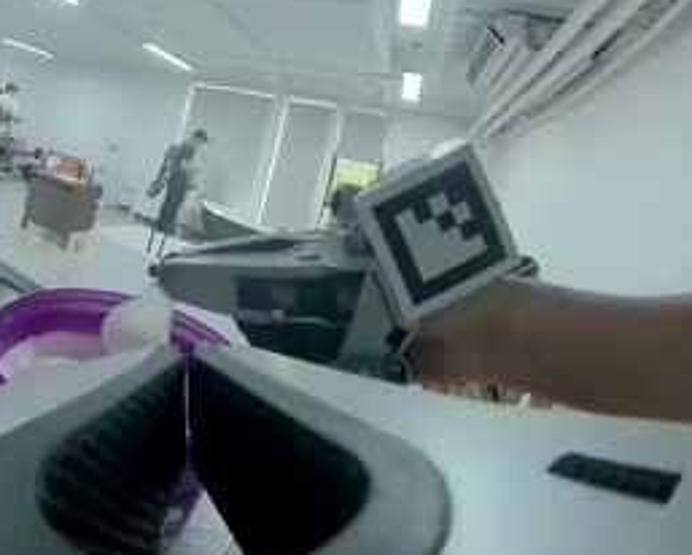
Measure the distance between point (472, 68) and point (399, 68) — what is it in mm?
833

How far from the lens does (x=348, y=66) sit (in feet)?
14.449

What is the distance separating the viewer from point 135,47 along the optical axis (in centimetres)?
356.8

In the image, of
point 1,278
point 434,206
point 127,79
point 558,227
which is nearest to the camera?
point 434,206

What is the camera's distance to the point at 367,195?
0.197 m

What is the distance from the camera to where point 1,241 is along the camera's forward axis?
10.300 feet

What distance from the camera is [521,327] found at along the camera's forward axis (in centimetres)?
24.1

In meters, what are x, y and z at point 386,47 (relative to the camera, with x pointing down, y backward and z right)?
(-1.942, -3.315, 0.464)

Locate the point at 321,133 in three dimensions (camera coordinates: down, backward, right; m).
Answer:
(-1.522, -4.285, -0.204)

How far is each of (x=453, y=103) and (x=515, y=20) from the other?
2.064 m

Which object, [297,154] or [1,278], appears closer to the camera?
[1,278]

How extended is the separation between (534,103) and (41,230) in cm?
542.9

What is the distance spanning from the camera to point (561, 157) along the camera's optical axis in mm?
3396

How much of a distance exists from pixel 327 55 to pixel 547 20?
237.0 cm

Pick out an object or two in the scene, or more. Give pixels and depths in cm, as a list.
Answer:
- scoop [130,330]: 24.8 cm

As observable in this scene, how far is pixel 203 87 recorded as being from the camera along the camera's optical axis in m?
3.964

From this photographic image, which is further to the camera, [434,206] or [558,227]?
[558,227]

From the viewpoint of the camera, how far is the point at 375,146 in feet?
14.479
